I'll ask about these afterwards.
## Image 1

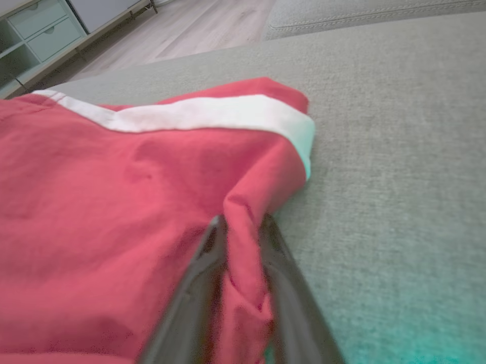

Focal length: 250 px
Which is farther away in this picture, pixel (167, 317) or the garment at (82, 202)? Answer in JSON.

{"result": "garment at (82, 202)"}

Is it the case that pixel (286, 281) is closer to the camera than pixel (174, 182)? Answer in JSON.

{"result": true}

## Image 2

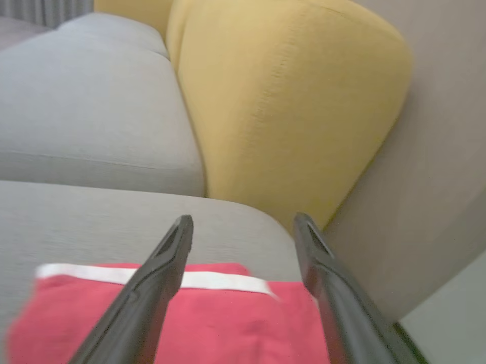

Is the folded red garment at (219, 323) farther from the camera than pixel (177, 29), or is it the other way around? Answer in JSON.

{"result": "pixel (177, 29)"}

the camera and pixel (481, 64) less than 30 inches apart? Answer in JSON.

{"result": true}

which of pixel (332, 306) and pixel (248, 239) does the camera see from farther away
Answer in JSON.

{"result": "pixel (248, 239)"}

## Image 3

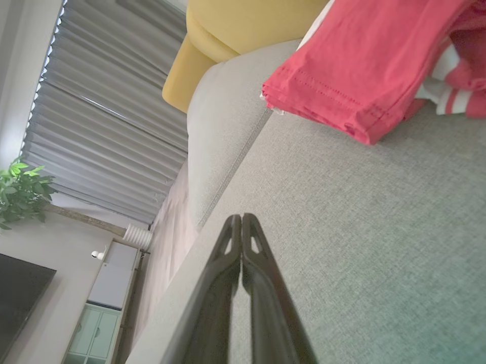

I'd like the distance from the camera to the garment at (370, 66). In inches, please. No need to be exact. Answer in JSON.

{"result_in": 6}

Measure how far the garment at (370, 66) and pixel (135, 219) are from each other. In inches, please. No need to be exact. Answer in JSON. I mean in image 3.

{"result_in": 171}

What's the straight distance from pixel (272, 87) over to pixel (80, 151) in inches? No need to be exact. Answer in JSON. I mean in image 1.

{"result_in": 4}

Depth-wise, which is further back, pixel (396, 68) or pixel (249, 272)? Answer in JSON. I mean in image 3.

{"result": "pixel (396, 68)"}

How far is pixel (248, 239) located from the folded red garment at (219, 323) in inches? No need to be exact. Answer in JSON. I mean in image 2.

{"result_in": 6}

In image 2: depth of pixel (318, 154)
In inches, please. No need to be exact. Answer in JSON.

{"result_in": 19}

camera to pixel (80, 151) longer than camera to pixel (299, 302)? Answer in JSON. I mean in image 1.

{"result": true}

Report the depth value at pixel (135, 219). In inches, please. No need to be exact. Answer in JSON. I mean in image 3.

{"result_in": 158}

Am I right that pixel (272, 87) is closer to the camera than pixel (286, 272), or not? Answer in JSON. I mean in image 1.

{"result": false}

